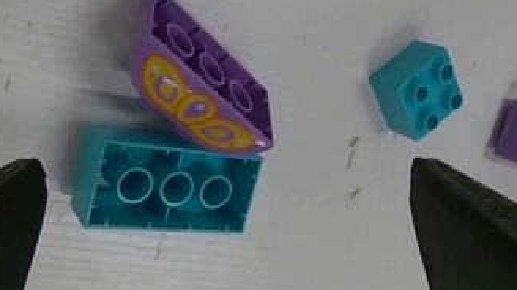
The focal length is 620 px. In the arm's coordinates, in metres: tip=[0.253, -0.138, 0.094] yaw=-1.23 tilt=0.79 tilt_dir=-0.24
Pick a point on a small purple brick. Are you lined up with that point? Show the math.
Small purple brick: pixel (185, 76)
Where the gripper would land if lowered straight down: (115, 99)
Error right in the image ≈ 0.012 m
Error up in the image ≈ 0.014 m
Image right, in the arm's axes = (cos(yaw), sin(yaw)) = (cos(-1.23), sin(-1.23)) = (0.334, -0.942)
Image up, in the arm's axes = (-sin(yaw), cos(yaw)) = (0.942, 0.334)
Move = error right × image right + error up × image up = 0.012 × (0.334, -0.942) + 0.014 × (0.942, 0.334) = (0.017, -0.007) m
New position = tip + move = (0.253, -0.138) + (0.017, -0.007) = (0.270, -0.145) m
Length of the move = √(0.017² + (-0.007)²) = 0.018 m
Lined up (within 0.02 m)? 0.018 < 0.02, so yes
